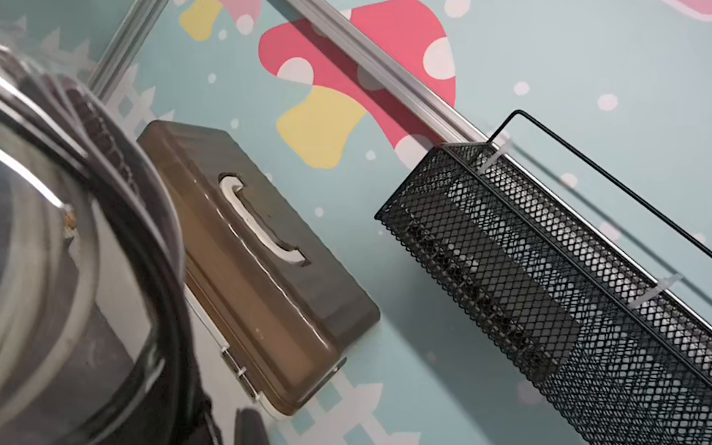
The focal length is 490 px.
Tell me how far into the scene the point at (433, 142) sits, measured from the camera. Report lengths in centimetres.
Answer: approx. 62.4 centimetres
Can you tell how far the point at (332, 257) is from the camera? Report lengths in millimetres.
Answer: approx. 628 millimetres
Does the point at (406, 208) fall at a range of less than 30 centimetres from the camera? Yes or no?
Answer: no
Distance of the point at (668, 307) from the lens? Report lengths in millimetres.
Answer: approx. 523 millimetres
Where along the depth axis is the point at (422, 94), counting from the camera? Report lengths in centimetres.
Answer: approx. 59.1 centimetres
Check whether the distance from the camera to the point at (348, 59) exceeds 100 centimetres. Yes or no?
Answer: no
